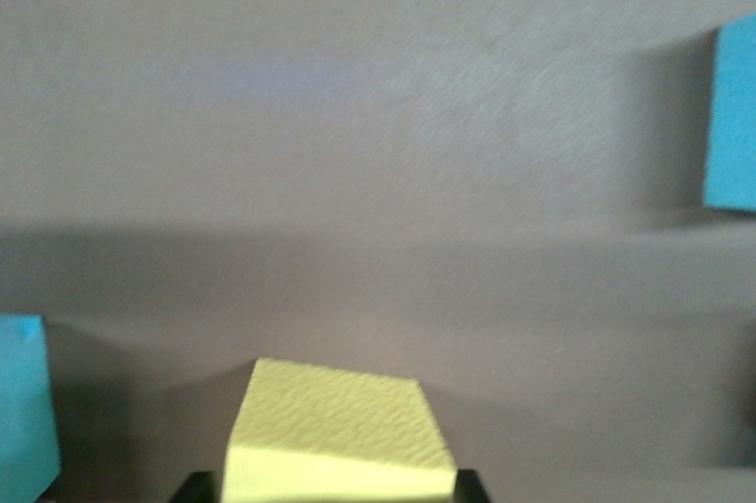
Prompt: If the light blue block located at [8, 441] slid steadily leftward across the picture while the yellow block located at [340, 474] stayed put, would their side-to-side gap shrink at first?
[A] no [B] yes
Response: A

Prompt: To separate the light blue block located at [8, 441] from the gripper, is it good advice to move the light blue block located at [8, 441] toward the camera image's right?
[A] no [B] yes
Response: A

